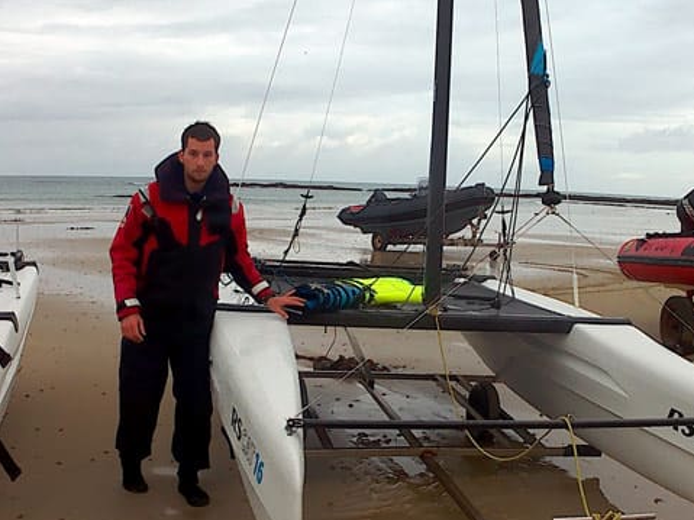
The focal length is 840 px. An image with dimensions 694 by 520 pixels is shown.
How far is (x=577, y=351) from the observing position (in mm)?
4254

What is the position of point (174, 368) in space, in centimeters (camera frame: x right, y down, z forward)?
(-79, 50, 391)

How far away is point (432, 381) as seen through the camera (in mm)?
6050

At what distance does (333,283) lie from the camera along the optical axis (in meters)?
4.34

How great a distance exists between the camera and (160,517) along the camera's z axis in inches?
145

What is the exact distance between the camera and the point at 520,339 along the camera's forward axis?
4.78 meters

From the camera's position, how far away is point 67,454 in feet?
14.5

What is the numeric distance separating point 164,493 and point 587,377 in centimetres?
214

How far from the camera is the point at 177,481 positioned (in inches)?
161

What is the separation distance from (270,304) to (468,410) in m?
1.74

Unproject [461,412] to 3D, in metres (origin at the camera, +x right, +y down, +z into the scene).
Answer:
(0.74, 0.98, 5.34)

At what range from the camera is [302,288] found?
158 inches

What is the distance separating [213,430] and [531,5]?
9.89ft

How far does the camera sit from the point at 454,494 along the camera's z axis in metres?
3.93

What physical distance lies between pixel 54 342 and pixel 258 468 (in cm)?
449

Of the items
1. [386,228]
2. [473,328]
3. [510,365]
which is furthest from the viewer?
[386,228]

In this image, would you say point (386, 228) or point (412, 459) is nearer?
point (412, 459)

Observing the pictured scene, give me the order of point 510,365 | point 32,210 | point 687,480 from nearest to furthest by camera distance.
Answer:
point 687,480 → point 510,365 → point 32,210

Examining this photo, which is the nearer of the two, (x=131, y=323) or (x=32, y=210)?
(x=131, y=323)

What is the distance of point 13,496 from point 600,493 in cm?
280

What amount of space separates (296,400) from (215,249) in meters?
1.01

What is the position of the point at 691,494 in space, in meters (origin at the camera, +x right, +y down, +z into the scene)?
(1.47, 1.00, 3.51)
